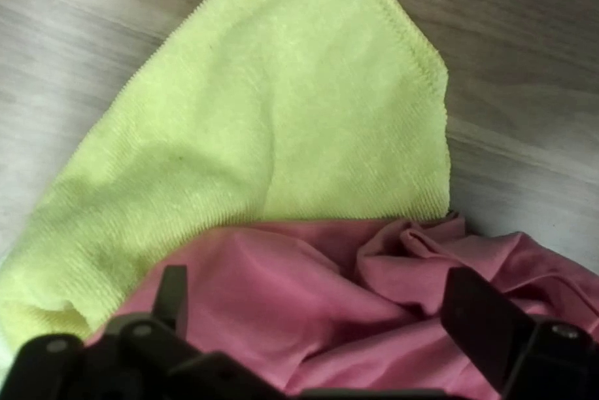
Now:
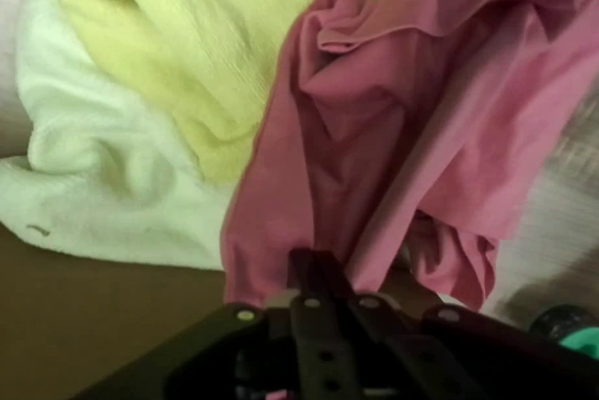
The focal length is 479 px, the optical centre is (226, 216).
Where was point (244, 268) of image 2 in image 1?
out of view
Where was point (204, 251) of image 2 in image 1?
out of view
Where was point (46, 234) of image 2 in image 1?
out of view
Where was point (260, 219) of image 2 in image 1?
out of view
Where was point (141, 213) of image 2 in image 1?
out of view
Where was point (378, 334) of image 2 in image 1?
on the gripper
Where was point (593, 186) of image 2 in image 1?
out of view
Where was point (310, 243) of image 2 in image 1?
moved
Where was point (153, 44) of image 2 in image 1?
hidden
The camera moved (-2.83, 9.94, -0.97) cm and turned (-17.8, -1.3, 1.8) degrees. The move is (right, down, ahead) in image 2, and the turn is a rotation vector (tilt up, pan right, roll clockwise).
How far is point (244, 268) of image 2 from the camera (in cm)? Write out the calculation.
Match in image 1: out of view, so can't triangulate
Depth ≈ 16.9 cm
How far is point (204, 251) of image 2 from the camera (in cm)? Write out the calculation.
Match in image 1: out of view, so can't triangulate
Depth ≈ 29.1 cm
